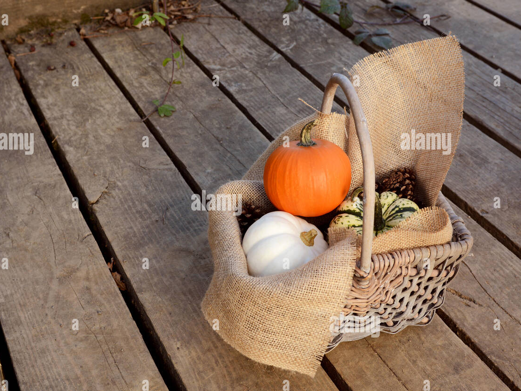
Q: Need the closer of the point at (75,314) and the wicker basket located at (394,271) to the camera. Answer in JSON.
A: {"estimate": "wicker basket located at (394,271)"}
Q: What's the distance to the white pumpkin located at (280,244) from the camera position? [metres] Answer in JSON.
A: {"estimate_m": 1.248}
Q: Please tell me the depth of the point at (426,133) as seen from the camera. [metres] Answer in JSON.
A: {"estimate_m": 1.344}
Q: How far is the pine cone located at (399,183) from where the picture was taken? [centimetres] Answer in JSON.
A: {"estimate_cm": 134.7}
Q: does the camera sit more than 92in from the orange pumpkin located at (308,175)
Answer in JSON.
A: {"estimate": false}
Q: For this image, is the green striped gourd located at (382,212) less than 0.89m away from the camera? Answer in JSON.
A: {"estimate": false}
